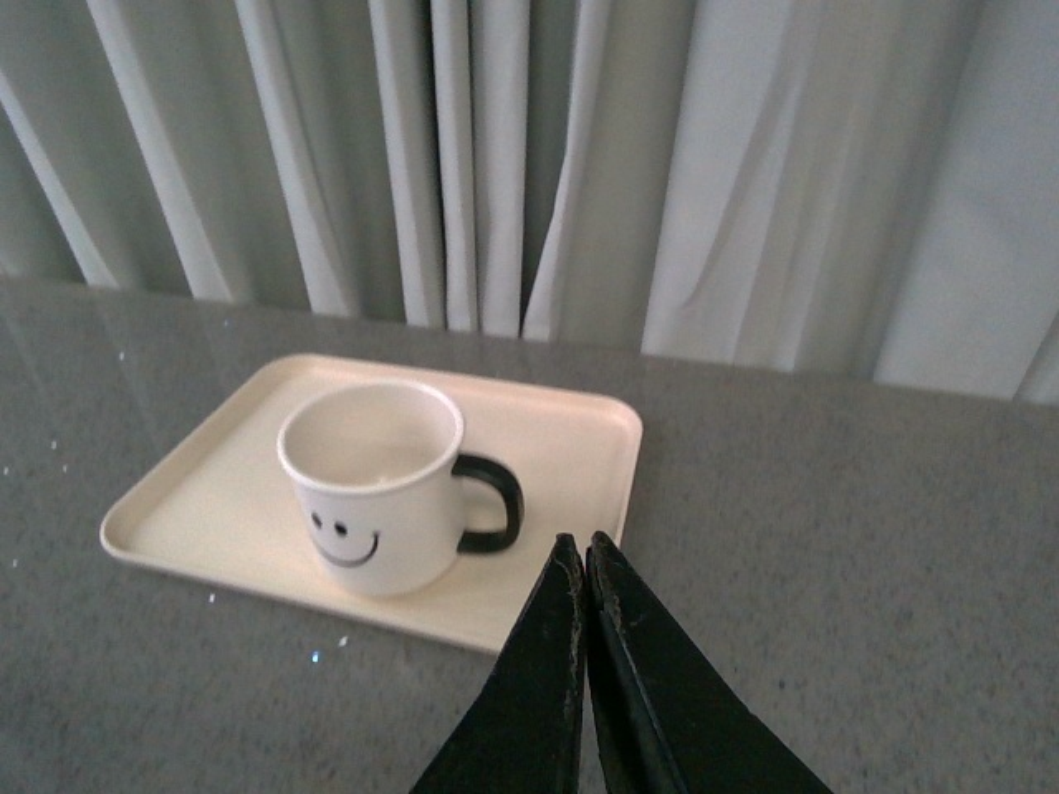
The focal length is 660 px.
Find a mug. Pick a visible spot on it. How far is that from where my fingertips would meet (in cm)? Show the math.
Where the fingertips would meet: pixel (581, 553), depth ≈ 10.0 cm
Mug: pixel (373, 462), depth ≈ 39.2 cm
Ahead = object depth - fingertip depth = 39.2 - 10.0 = 29.2 cm
Right of the fingertips ≈ -10.1 cm
Down from the fingertips ≈ 1.2 cm
Total distance = √(ahead² + right² + down²) = √(29.2² + (-10.1)² + 1.2²) = 30.9 cm
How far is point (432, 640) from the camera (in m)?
0.341
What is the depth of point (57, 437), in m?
0.487
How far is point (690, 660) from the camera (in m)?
0.072
